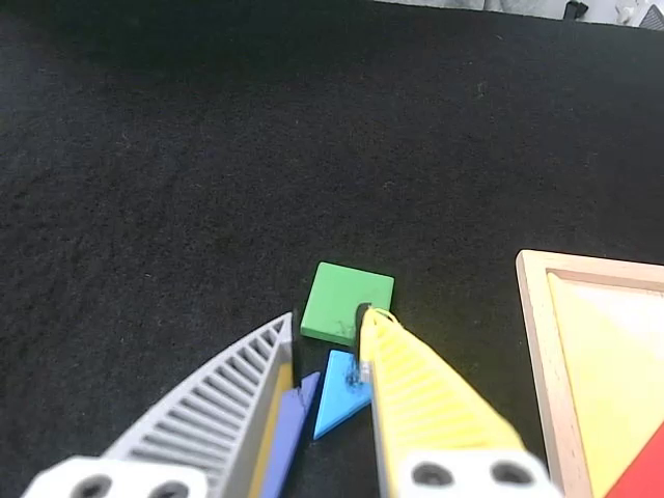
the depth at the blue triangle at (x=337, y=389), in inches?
7.0 in

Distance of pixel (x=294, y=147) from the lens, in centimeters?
26.9 cm

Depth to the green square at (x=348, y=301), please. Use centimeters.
20.1 cm

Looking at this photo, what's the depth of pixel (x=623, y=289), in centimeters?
22.0 cm

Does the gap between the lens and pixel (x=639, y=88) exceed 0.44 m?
No

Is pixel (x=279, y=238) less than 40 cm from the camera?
Yes

